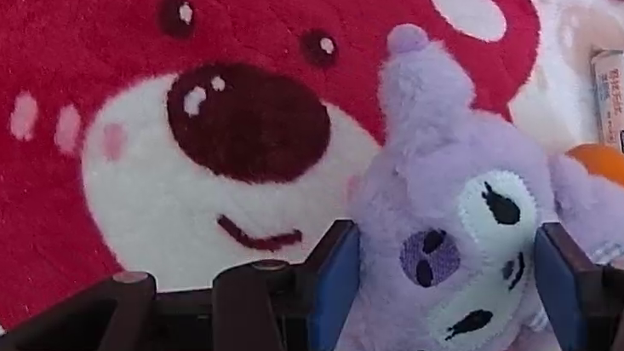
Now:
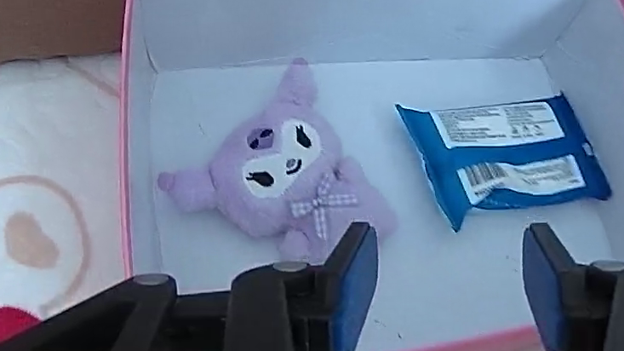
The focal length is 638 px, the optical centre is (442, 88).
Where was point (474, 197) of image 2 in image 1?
out of view
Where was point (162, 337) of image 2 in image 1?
on the gripper
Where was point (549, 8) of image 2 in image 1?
out of view
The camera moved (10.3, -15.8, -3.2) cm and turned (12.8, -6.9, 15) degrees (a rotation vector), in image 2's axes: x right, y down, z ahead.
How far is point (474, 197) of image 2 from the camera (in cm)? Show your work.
Match in image 1: out of view, so can't triangulate
Depth by eye ≈ 35.9 cm
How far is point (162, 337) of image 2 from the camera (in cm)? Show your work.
Match in image 1: it moves with the camera, so can't triangulate
Depth by eye ≈ 8.1 cm
